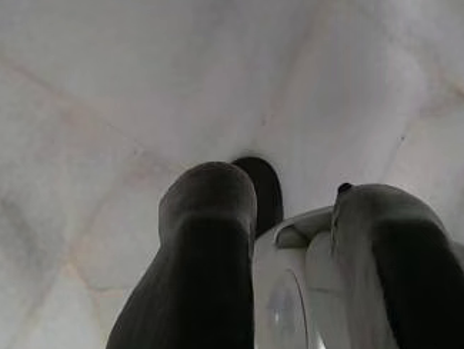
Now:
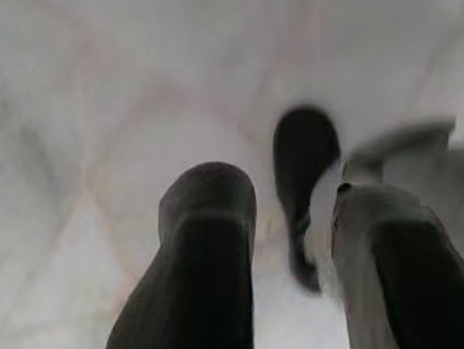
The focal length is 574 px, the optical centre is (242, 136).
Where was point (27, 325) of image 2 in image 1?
out of view
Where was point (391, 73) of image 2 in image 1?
[366, 147]
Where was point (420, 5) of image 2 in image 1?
[391, 84]
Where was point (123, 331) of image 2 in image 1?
on the gripper
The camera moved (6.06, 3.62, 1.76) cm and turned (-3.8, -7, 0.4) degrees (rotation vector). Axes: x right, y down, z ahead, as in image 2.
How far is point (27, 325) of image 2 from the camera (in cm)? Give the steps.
Match in image 1: out of view, so can't triangulate
Depth: about 64.4 cm
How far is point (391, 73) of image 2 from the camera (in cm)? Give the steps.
Match in image 1: (366, 147)
Lens distortion: small
With the camera's turn undone = (366, 147) rotated by (3.8, 7, -0.4) degrees = (442, 107)
Shift in x = 442 - 391 = 51 px
Pixels from centre = 442 - 242 = 200 px
Depth = (focal length * move right - pixels from centre * move ahead) / shift = (574 * 6.06 - 200 * 1.76) / 51 = (3478.44 - 352) / 51 = 3126.44 / 51 = 61.3 cm
